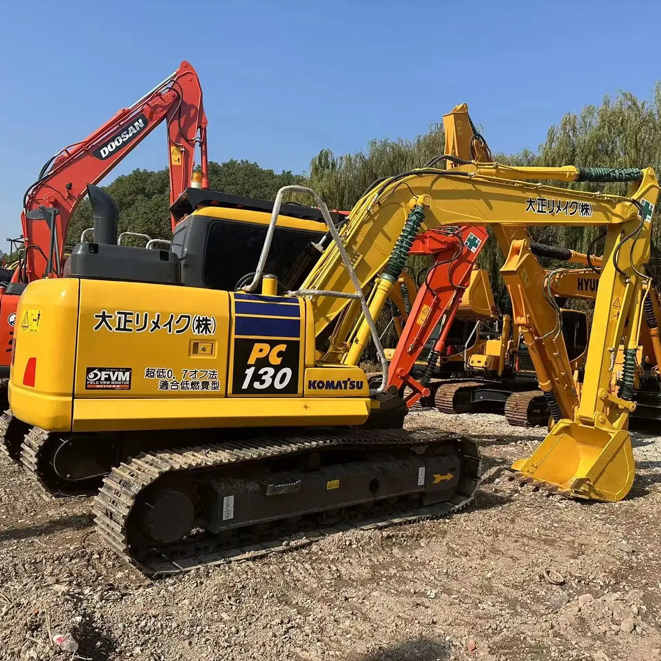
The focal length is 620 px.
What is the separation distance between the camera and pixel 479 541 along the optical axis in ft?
16.7

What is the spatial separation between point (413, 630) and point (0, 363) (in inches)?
282

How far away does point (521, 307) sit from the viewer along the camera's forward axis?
22.8ft

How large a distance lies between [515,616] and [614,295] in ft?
13.9

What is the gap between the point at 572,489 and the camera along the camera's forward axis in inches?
242

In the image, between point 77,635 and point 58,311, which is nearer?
point 77,635

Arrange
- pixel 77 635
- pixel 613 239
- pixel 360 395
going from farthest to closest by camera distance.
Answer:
pixel 613 239 → pixel 360 395 → pixel 77 635

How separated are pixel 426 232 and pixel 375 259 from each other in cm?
286

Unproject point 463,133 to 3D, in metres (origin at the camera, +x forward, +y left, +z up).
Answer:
(8.63, -1.87, 2.75)

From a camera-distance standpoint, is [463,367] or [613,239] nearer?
[613,239]

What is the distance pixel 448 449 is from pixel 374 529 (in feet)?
4.09

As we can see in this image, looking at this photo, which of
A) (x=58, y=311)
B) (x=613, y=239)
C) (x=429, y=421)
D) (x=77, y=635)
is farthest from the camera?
(x=429, y=421)

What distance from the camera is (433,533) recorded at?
518 cm

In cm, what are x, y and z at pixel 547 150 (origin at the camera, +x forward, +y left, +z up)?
(1878, -661, 549)

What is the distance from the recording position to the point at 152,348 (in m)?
4.19

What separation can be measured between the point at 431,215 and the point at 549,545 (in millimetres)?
3093

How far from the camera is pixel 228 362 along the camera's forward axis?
175 inches

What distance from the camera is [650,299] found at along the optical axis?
11094 millimetres

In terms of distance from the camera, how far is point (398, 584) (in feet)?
13.8

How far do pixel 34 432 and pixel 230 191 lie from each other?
35.3 m

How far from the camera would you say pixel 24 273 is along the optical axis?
10055 millimetres

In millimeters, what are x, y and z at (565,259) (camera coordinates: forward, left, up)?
(11141, -4256, 1288)

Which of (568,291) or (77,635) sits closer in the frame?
(77,635)
